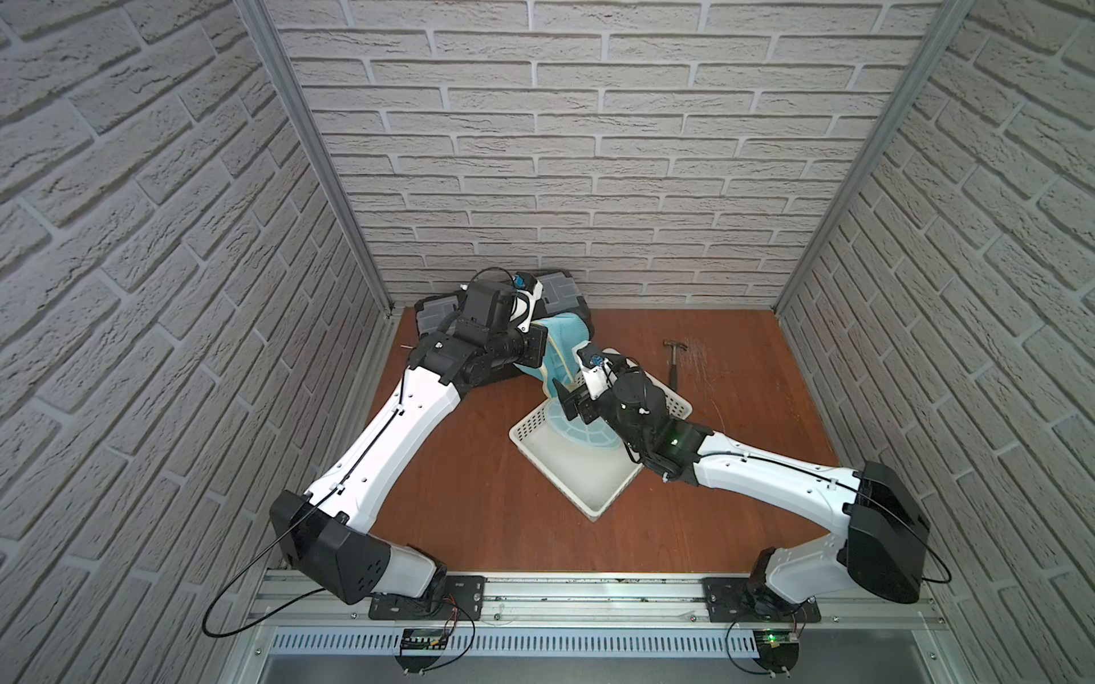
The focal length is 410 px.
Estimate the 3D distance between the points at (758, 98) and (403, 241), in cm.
89.0
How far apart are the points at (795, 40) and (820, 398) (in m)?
0.810
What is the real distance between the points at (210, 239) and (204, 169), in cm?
10.3
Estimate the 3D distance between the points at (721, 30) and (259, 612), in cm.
134.4
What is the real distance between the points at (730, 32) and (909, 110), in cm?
39.8
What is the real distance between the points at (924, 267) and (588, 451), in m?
0.736
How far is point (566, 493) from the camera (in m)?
0.809
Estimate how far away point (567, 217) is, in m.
1.045
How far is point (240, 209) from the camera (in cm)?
69.2
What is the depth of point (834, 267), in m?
1.031
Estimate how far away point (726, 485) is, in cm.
53.7
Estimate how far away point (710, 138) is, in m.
0.889
